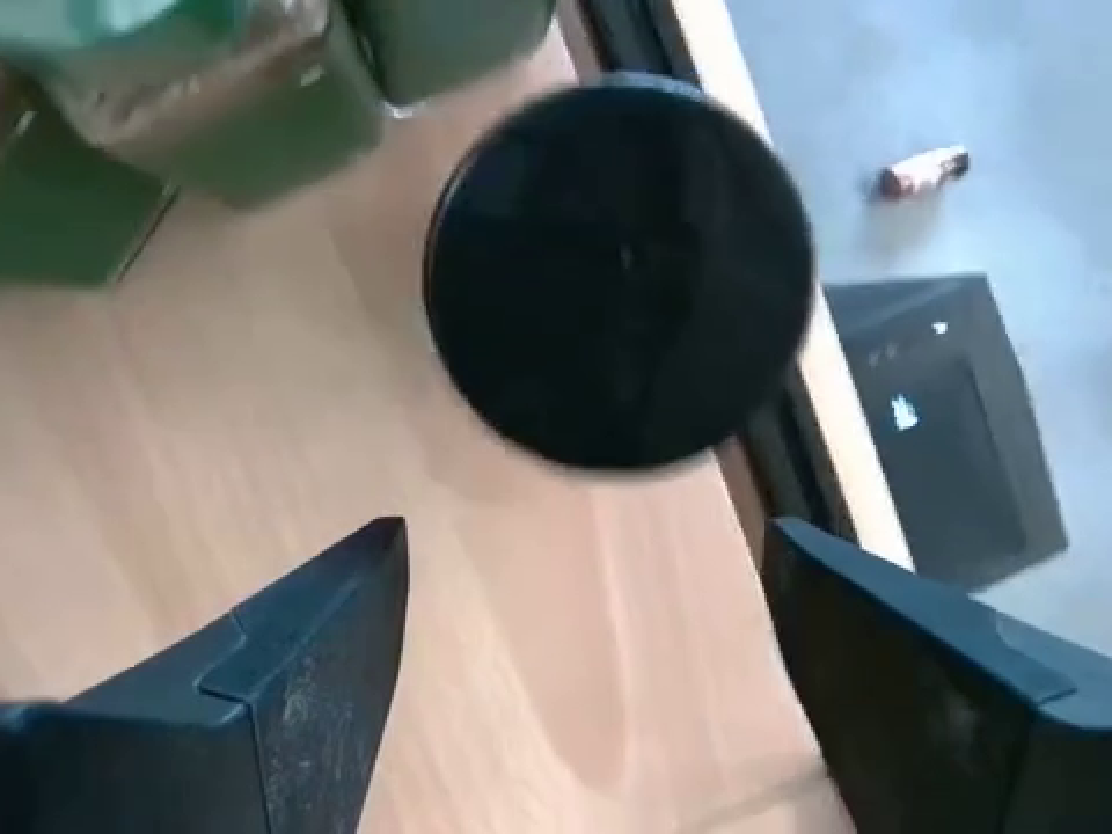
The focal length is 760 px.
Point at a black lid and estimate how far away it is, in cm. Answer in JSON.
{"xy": [622, 267], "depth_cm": 9.1}
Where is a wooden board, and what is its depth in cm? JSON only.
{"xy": [59, 466], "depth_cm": 18.7}
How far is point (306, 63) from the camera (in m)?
0.11
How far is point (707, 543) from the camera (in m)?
0.20
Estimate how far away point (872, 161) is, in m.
1.01
